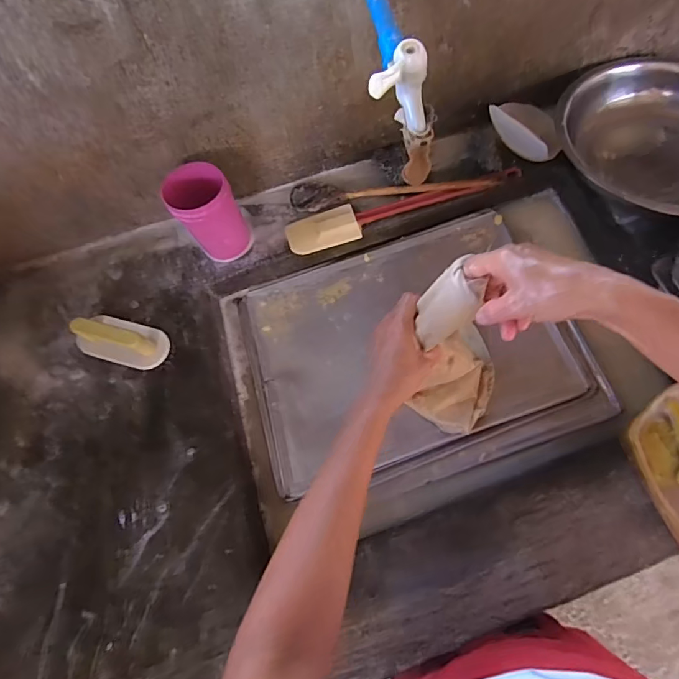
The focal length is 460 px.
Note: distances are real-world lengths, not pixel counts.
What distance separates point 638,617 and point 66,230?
4.641ft

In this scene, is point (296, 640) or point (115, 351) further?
point (115, 351)

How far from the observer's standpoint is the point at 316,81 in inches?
24.12

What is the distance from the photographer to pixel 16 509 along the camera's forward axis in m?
0.666

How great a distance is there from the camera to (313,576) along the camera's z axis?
0.375 metres

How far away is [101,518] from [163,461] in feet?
0.319

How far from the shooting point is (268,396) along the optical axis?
2.361 ft

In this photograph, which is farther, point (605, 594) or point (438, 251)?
point (605, 594)

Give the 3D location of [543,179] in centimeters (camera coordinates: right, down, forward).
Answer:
(34.3, -26.9, 71.3)

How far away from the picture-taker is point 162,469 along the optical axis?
2.137ft

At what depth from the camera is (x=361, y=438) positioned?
1.423 ft

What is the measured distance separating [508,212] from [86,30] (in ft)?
2.071

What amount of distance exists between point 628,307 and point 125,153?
0.648m

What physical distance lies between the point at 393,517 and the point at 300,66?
2.033 ft

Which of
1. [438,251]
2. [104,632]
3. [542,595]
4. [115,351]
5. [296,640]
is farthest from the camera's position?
[438,251]

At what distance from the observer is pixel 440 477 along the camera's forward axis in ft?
2.155

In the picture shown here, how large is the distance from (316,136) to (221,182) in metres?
0.172

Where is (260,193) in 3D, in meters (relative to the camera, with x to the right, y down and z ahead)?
(-0.132, -0.254, 0.785)

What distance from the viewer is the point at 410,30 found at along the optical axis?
0.566 meters

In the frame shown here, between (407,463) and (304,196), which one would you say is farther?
(304,196)

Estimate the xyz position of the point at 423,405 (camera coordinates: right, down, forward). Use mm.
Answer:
(120, 89, 652)

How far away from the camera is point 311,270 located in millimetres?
772

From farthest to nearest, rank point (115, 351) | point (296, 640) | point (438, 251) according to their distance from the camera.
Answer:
1. point (438, 251)
2. point (115, 351)
3. point (296, 640)
